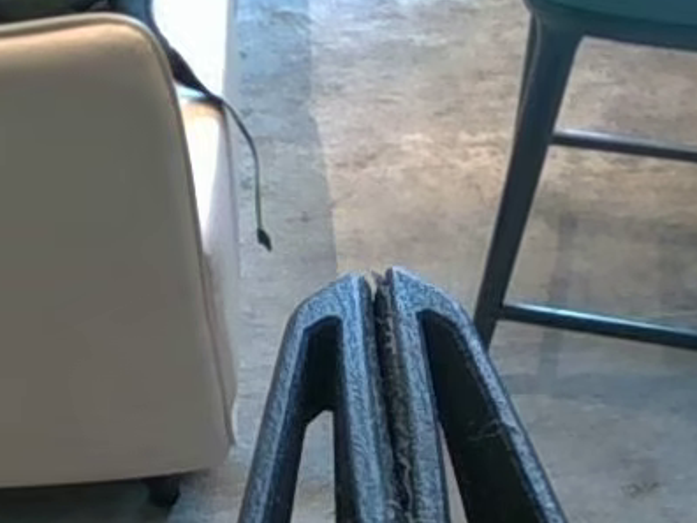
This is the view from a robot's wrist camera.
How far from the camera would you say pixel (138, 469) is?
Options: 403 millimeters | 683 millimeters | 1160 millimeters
1160 millimeters
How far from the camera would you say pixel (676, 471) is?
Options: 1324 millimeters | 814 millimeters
1324 millimeters
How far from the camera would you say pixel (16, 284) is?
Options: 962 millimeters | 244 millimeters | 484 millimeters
962 millimeters
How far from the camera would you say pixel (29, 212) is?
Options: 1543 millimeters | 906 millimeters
906 millimeters
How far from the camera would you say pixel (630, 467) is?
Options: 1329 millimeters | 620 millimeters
1329 millimeters
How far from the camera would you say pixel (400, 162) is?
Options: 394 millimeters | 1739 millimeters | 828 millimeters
1739 millimeters
